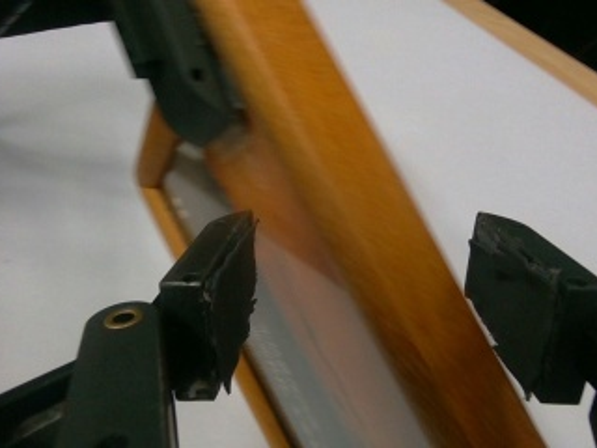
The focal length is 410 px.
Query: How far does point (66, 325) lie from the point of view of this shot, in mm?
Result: ~233mm
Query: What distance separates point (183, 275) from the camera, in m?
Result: ~0.068m
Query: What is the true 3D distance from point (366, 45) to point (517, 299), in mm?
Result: ~420mm
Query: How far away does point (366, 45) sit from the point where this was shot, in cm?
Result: ~43.6cm
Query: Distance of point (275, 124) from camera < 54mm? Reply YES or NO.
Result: NO
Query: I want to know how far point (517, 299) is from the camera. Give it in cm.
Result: ~7.2cm
